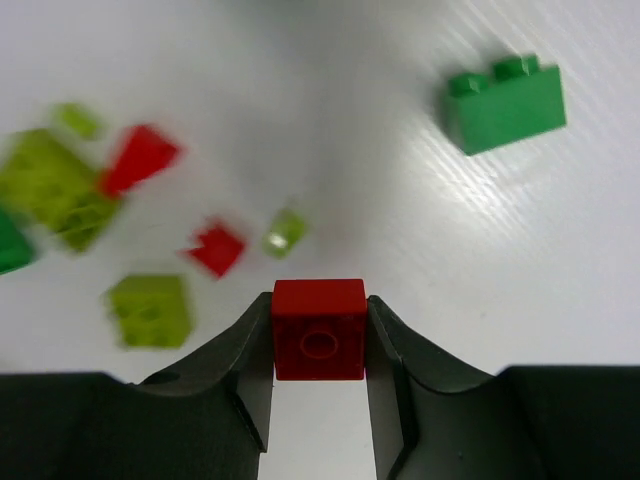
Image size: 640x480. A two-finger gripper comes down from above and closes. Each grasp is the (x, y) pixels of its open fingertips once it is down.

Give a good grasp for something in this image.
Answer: [[107, 289], [209, 313]]

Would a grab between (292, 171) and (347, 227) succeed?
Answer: No

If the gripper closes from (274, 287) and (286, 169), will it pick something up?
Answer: Yes

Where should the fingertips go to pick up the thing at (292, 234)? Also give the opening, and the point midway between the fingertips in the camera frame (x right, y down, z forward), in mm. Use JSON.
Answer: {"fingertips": [[259, 205], [313, 256]], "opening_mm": 34, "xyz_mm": [-18, -6, 178]}

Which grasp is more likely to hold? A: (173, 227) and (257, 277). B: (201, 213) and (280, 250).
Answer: A

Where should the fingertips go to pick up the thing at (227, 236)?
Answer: [[199, 273], [242, 217]]

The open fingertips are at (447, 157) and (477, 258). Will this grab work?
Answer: No

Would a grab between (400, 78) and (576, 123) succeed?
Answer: Yes

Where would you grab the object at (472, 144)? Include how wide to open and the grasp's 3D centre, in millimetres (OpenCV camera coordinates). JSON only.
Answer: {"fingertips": [[474, 32], [499, 160]], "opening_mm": 47, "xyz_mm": [59, -54, 145]}

